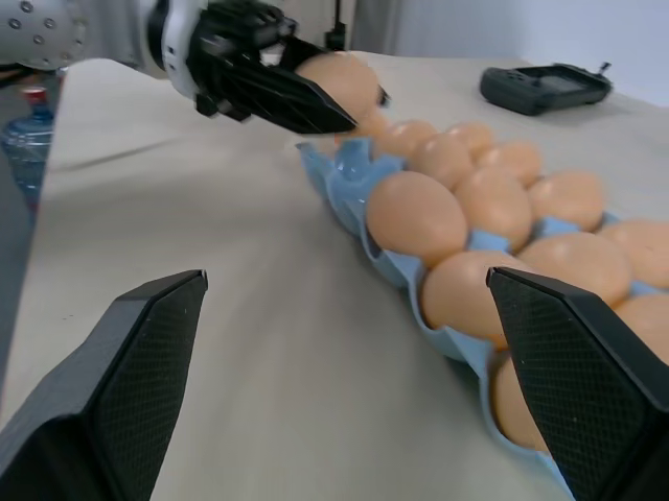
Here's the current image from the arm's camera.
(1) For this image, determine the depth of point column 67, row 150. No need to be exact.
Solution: 31 cm
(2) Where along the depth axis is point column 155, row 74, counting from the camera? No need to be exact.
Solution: 27 cm
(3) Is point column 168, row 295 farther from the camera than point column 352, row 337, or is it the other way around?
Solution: Point column 352, row 337
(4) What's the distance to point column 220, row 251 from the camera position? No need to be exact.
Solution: 23 cm
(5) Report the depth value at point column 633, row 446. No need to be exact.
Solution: 6 cm
